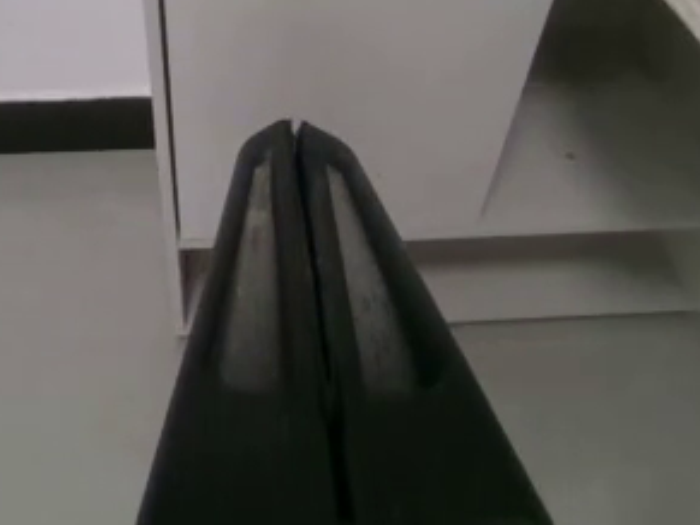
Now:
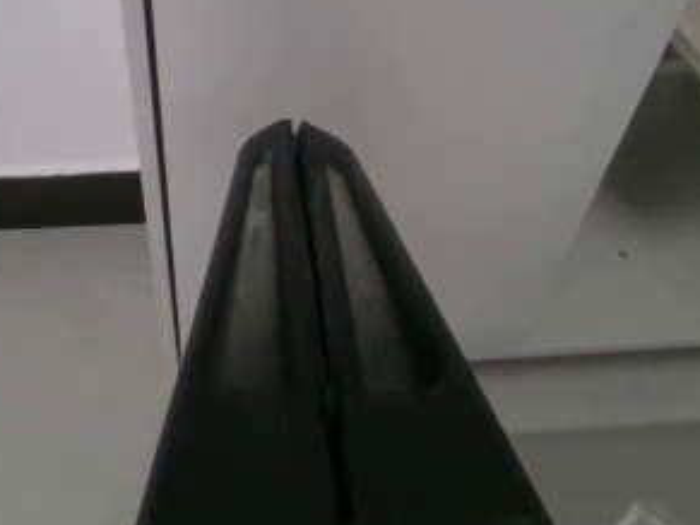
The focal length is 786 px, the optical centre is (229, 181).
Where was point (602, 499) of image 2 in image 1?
[553, 376]
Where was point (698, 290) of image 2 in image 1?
[633, 184]
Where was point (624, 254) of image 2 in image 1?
[569, 155]
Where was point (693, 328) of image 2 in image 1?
[627, 214]
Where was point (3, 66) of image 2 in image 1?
out of view
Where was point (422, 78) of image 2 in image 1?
out of view
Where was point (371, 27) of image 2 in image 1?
out of view
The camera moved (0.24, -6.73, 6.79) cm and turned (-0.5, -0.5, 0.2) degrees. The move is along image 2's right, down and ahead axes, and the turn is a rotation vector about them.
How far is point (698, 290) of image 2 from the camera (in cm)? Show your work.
Same point in image 1: (633, 184)
Lens distortion: too large to triangulate
Estimated depth ≈ 45.1 cm
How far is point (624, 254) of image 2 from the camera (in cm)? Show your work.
Same point in image 1: (569, 155)
Lens distortion: small
Corrected for the turn = (569, 155) rotated by (0.5, 0.5, -0.2) degrees = (577, 147)
Shift in y = 147 - 254 = -107 px
Pixels from centre = 147 - 181 = -34 px
Depth = (focal length × move down - pixels from centre × move ahead) / shift = (786 × (-6.73) - (-34) × 6.79) / (-107) = (-5289.78 - (-230.86)) / (-107) = -5058.92 / (-107) = 47.3 cm
